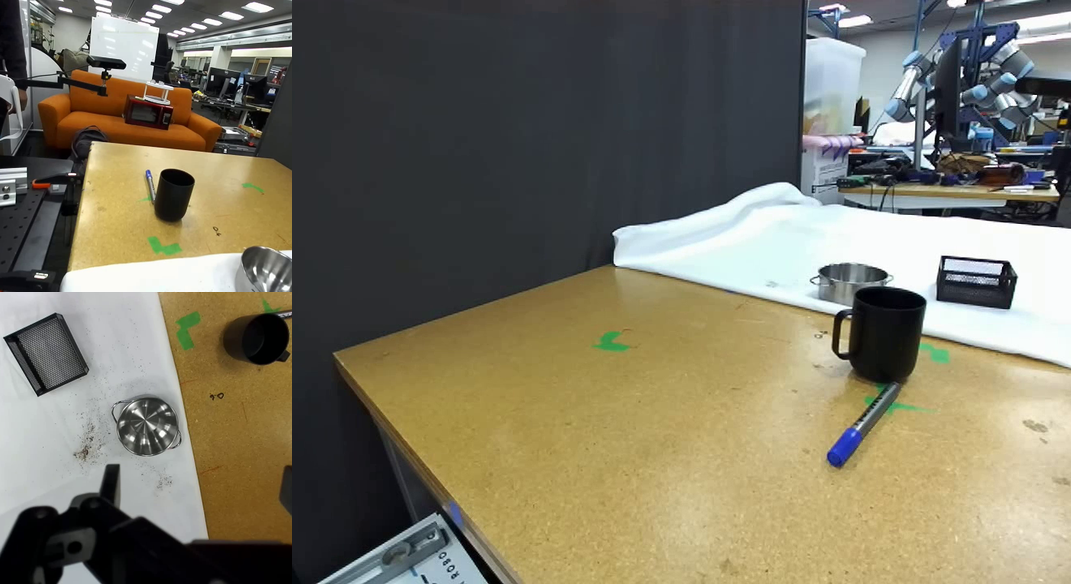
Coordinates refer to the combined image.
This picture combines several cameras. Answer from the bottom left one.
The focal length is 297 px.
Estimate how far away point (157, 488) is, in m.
0.69
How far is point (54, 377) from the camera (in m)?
0.59
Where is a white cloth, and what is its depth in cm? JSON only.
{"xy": [10, 434], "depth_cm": 61.6}
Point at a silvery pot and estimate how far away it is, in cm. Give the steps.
Position in the image: (147, 426)
Endpoints: (117, 433), (177, 417)
Size in pixels = √((177 − 117)² + (433 − 417)²) = 62 px
True size ≈ 12.8 cm
Distance = focal length × true size ÷ size in pixels = 297 × 12.8 ÷ 62 = 61.3 cm
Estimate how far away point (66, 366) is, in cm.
58.3
